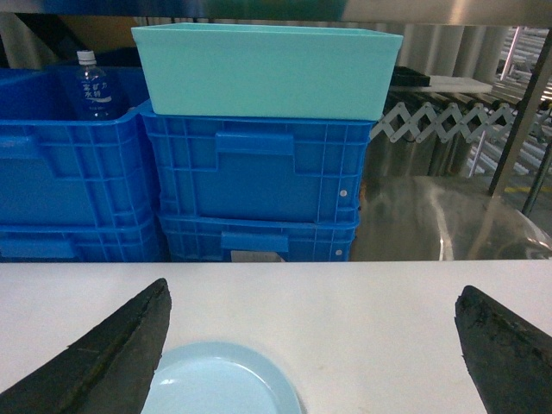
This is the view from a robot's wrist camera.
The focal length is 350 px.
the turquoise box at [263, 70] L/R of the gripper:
left
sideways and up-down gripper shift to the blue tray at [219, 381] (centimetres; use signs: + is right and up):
-7.3, -25.1
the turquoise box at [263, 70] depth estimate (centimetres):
41.4
